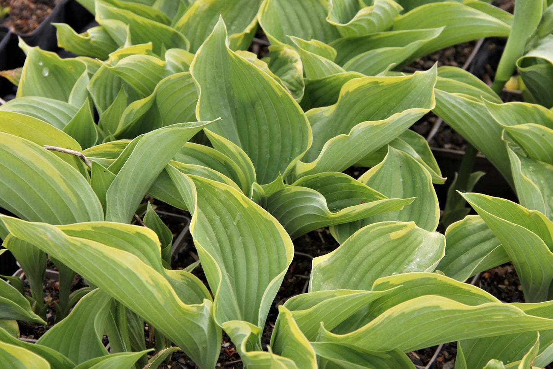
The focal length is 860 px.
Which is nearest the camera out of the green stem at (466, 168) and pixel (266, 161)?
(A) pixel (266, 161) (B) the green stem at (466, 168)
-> (A) pixel (266, 161)
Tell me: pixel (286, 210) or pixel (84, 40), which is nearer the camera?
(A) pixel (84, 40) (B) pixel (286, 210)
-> (B) pixel (286, 210)
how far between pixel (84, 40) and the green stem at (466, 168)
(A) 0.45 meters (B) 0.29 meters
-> (A) 0.45 meters
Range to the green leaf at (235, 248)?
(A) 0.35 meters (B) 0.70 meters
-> (B) 0.70 meters
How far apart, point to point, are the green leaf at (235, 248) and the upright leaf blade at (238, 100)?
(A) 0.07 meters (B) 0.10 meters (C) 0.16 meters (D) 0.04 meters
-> (C) 0.16 meters
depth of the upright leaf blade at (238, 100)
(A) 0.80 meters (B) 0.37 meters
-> (A) 0.80 meters
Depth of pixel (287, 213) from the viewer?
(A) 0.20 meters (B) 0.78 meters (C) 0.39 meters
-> (B) 0.78 meters
